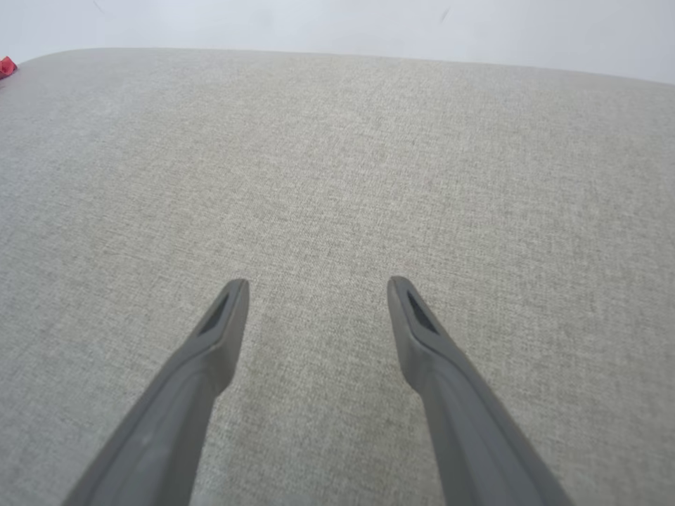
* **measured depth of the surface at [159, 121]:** 23.7 cm
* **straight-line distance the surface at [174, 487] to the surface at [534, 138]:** 22.3 cm
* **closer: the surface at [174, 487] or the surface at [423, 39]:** the surface at [174, 487]
